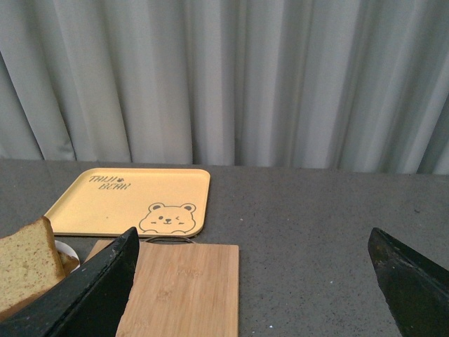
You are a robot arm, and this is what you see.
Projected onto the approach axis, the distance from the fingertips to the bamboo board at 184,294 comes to 16.7 centimetres.
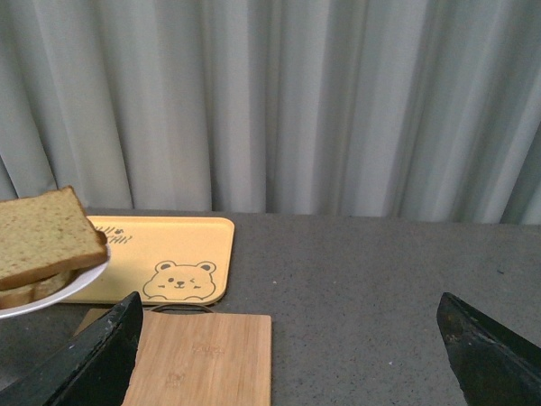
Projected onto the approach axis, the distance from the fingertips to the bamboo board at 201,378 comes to 16.7 centimetres.
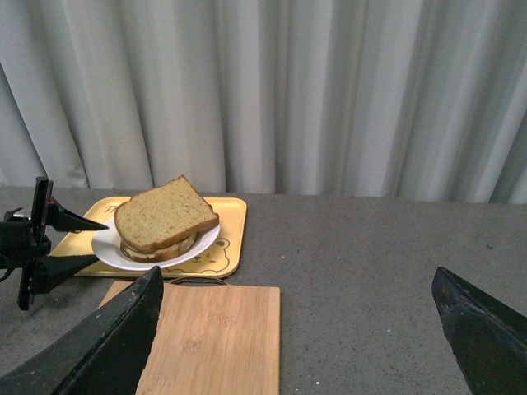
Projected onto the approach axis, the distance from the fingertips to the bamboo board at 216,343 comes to 16.7 centimetres.
